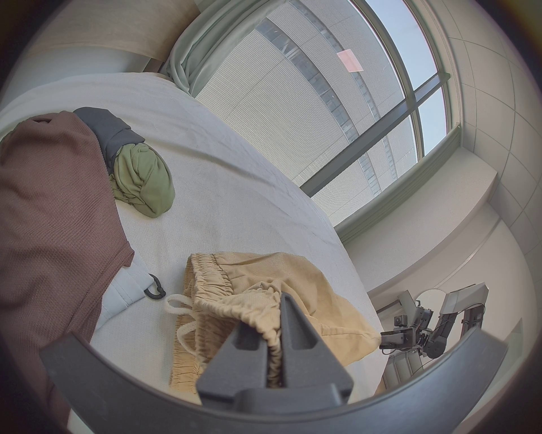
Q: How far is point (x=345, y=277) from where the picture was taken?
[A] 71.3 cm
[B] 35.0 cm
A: [A] 71.3 cm
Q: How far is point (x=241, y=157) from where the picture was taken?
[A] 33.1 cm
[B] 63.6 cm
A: [B] 63.6 cm
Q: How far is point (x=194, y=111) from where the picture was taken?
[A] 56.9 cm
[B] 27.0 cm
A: [A] 56.9 cm
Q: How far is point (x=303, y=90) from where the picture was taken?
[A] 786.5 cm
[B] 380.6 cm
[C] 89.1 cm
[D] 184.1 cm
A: [C] 89.1 cm
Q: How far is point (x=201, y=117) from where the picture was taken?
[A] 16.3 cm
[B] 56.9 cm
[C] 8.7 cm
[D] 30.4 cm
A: [B] 56.9 cm
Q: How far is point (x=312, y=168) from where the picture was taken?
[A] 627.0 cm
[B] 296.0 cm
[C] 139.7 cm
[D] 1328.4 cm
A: [C] 139.7 cm
